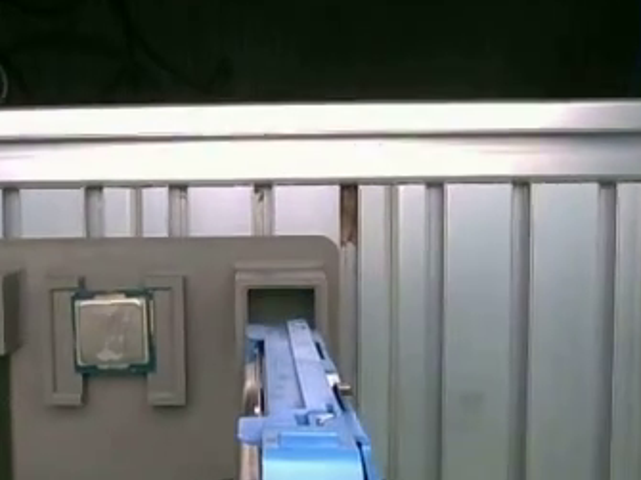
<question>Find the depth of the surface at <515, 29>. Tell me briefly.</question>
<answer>It's 120.1 centimetres away.</answer>
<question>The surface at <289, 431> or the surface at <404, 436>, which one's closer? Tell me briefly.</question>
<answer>The surface at <289, 431>, by the look of it.</answer>
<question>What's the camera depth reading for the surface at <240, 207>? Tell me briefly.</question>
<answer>Roughly 35.2 centimetres.</answer>
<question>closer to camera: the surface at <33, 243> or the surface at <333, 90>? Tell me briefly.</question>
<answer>Should be the surface at <33, 243>.</answer>
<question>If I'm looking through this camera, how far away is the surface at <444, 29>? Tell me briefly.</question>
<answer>Somewhere near 119.0 centimetres.</answer>
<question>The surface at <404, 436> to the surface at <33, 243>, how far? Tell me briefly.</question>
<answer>The distance is about 19.7 centimetres.</answer>
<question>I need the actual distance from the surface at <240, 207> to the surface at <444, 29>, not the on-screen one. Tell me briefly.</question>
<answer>approx 92.2 centimetres</answer>
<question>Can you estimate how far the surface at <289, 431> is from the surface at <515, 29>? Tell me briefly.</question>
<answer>It's about 115.4 centimetres.</answer>
